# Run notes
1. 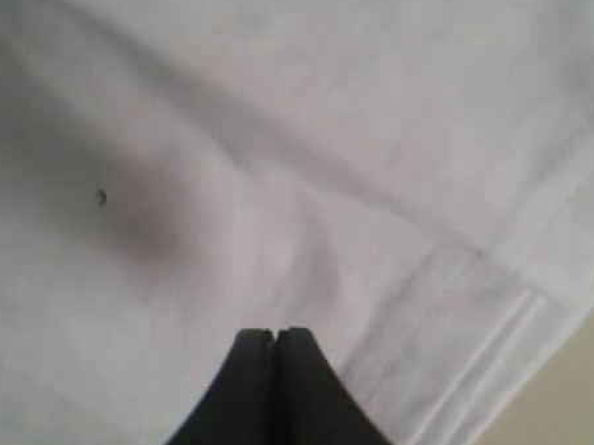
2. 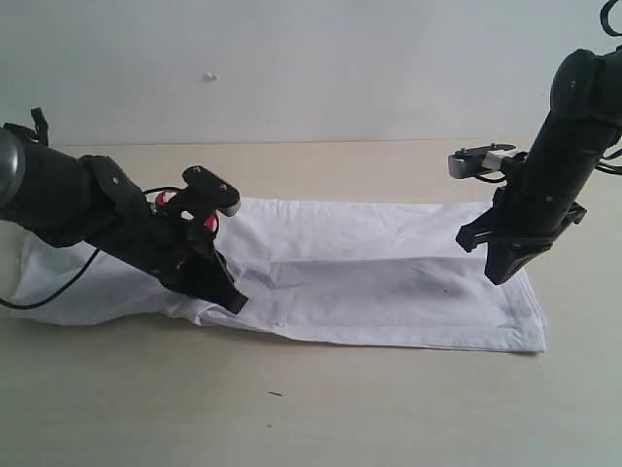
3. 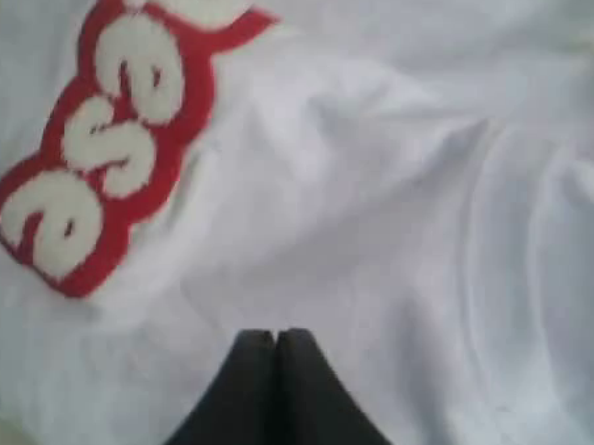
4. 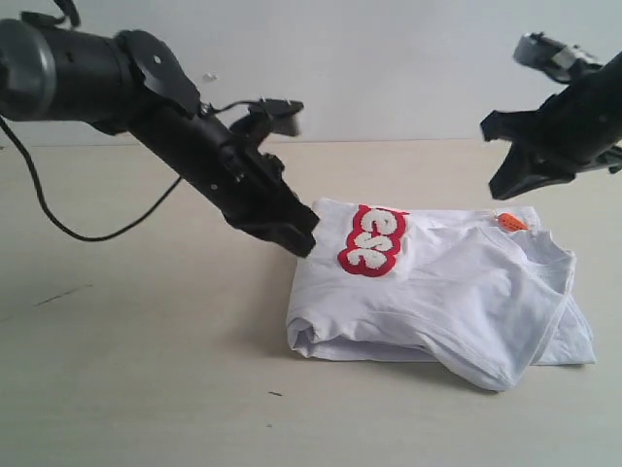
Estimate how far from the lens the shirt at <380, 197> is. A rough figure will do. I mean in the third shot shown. About 25 cm
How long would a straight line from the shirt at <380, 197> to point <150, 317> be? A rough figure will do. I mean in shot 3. About 11 cm
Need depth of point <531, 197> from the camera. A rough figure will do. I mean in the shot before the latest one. About 23 cm
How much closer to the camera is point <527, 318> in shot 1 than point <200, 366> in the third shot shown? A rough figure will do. 13 cm
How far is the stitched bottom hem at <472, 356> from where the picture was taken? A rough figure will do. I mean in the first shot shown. About 15 cm
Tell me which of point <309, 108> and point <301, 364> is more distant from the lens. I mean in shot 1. Point <309, 108>
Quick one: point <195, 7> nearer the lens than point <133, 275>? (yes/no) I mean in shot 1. Yes
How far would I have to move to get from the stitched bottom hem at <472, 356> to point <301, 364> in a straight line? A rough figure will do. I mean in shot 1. About 6 cm
